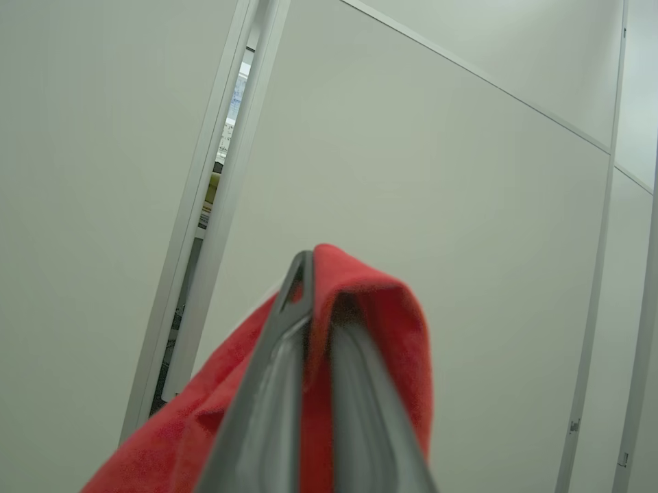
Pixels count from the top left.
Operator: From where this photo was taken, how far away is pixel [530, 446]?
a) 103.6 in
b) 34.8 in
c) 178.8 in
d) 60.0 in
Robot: b) 34.8 in
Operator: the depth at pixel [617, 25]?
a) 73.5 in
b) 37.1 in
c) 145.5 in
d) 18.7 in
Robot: b) 37.1 in
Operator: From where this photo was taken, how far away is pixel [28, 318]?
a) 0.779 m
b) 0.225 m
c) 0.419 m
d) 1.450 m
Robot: c) 0.419 m
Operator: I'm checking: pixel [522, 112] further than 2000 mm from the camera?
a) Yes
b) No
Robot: b) No
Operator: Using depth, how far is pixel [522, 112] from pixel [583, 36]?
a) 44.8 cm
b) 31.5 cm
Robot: b) 31.5 cm
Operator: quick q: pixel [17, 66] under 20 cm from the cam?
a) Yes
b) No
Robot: b) No
